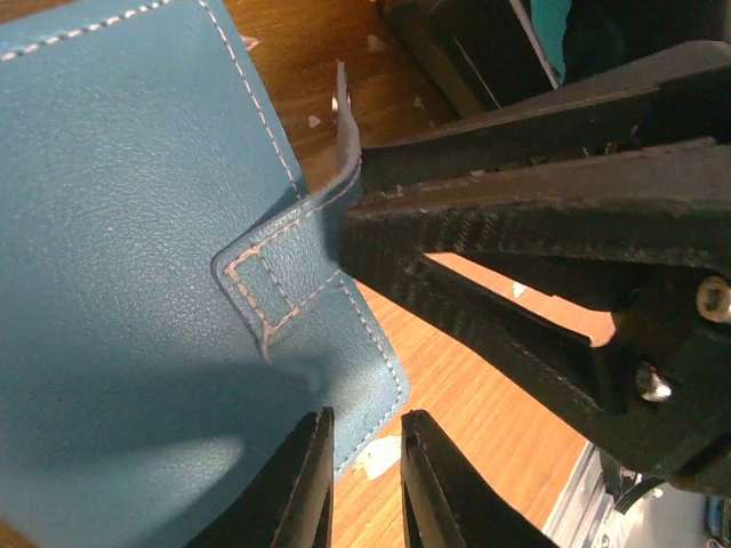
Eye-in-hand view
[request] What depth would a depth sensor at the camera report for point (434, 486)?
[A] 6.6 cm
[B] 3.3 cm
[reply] [A]
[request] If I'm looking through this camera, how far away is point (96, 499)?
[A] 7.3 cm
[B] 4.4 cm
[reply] [A]
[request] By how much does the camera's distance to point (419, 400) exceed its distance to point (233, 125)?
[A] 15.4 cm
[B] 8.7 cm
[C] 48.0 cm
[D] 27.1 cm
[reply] [B]
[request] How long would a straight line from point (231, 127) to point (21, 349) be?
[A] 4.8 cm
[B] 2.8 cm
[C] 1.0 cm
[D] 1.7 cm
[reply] [A]
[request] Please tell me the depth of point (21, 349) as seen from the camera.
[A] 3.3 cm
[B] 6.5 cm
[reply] [B]
